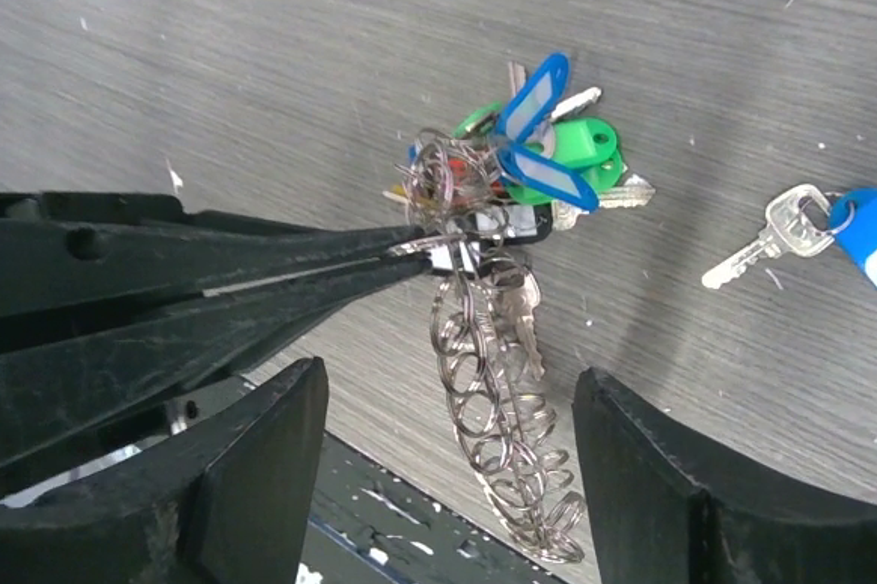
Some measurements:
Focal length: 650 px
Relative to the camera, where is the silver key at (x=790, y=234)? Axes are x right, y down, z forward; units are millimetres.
(122, -24, 239)

